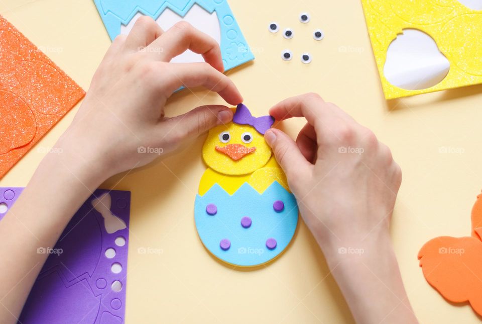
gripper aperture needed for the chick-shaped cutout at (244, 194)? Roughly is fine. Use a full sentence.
Edge to edge, the chick-shaped cutout at (244, 194) spans 77 mm.
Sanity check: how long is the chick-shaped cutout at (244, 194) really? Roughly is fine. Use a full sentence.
The real-world length of the chick-shaped cutout at (244, 194) comes to approximately 132 mm.
